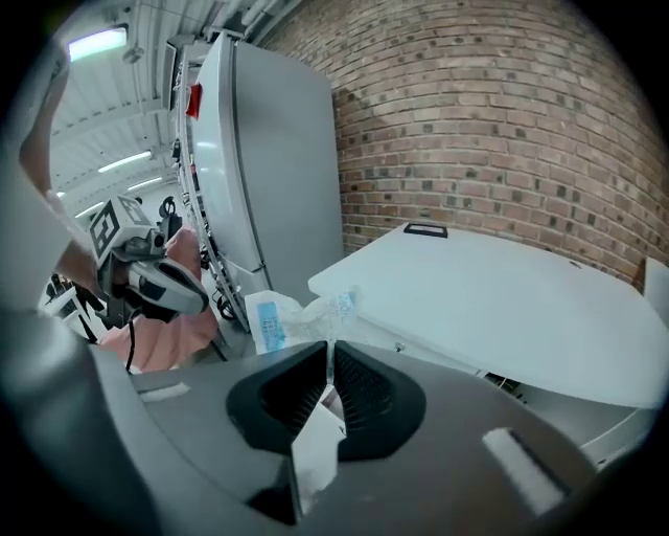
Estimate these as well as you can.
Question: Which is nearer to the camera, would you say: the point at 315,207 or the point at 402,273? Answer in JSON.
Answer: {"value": "point at 402,273"}

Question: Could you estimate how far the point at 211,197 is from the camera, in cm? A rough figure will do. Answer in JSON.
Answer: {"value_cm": 53}

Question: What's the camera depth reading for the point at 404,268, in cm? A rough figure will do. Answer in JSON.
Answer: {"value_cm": 33}

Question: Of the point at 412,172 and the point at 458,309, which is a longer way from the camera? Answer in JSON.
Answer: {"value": "point at 412,172"}

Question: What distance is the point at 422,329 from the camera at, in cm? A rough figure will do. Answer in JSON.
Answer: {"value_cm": 19}

